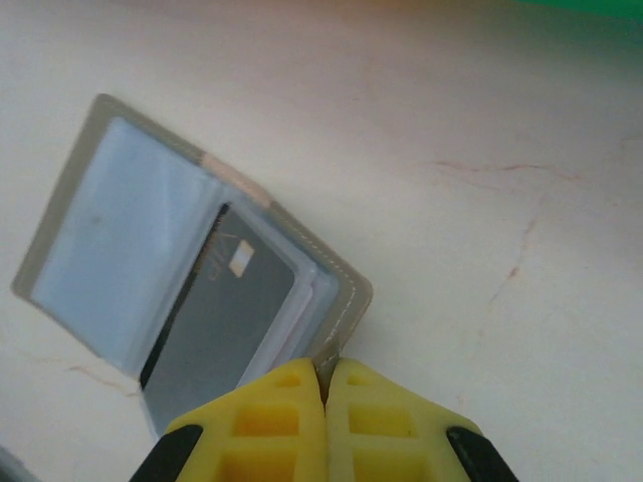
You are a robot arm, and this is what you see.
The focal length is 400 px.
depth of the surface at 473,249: 132 mm.
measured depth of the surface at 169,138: 166 mm.
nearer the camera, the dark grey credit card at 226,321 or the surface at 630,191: The surface at 630,191.
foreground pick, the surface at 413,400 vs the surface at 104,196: The surface at 413,400.
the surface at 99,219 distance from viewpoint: 176 mm.
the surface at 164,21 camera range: 166 mm.
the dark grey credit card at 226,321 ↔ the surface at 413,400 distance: 99 mm.
